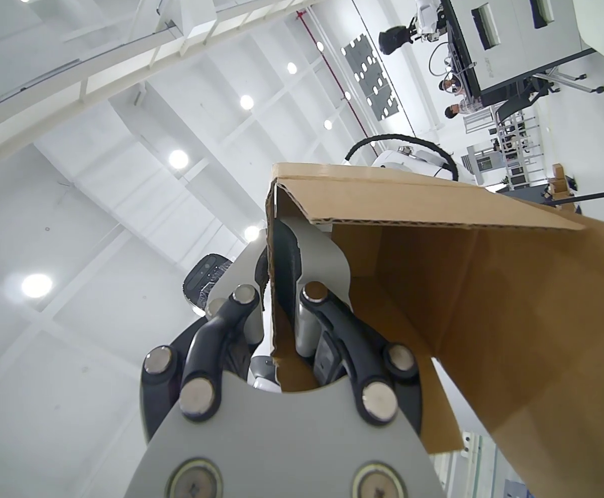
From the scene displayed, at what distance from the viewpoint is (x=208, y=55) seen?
4268mm

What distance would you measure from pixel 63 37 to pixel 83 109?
49.49 inches

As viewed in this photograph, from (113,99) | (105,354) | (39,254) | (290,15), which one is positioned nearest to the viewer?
(39,254)

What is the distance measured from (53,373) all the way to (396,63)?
9.343 metres

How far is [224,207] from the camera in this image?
167.96 inches

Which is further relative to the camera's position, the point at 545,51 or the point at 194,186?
the point at 194,186

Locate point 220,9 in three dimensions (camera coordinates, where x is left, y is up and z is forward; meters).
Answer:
(1.618, 4.759, 4.267)

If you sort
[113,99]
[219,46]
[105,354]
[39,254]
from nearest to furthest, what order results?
[39,254]
[105,354]
[113,99]
[219,46]

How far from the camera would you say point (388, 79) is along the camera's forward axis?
6.454m

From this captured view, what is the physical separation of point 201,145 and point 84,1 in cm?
251.6

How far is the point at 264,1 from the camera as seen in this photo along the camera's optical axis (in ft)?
15.348

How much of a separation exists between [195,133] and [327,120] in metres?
3.954

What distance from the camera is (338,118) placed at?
6790 mm

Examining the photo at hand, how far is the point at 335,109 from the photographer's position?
6809 mm

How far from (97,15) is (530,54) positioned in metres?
5.179

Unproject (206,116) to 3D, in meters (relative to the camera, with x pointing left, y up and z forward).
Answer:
(1.718, 2.374, 4.141)

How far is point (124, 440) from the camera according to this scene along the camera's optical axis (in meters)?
3.194

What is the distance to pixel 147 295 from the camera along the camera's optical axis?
11.113ft

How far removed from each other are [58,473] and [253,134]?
5918 millimetres

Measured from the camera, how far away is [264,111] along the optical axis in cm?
502.6

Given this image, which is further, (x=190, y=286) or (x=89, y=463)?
(x=89, y=463)

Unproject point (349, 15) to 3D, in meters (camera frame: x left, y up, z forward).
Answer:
(-1.360, 6.645, 6.224)

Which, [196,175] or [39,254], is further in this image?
[196,175]
